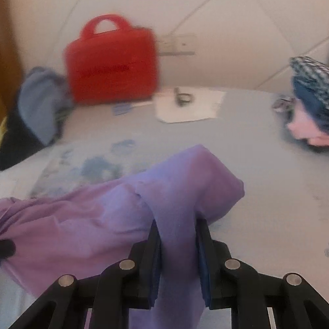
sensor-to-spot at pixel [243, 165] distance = 41.6 cm
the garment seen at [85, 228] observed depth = 15.0 cm
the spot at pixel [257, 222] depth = 32.1 cm
